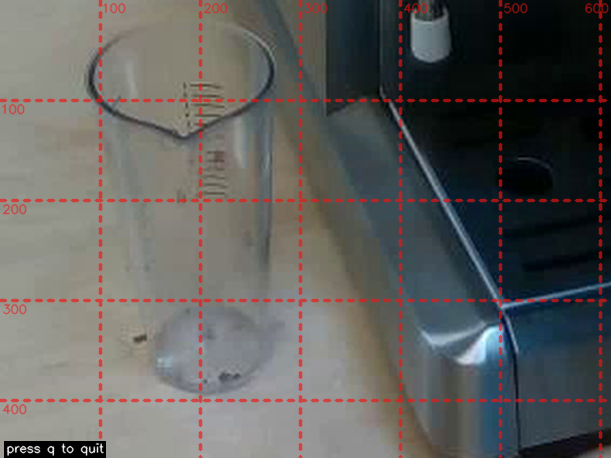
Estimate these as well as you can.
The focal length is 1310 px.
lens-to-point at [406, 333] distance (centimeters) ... 39.1
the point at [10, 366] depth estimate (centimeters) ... 44.2
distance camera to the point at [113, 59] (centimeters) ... 37.7
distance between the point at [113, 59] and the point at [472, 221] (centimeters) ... 11.9
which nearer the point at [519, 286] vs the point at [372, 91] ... point at [519, 286]
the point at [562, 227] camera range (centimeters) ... 40.5
